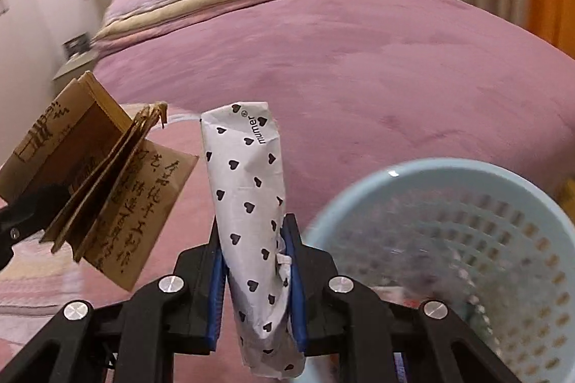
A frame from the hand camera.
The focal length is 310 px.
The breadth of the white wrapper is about 2.0 cm.
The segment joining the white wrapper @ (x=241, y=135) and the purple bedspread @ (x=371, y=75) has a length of 69.7 cm.
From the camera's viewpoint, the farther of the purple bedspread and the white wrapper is the purple bedspread.
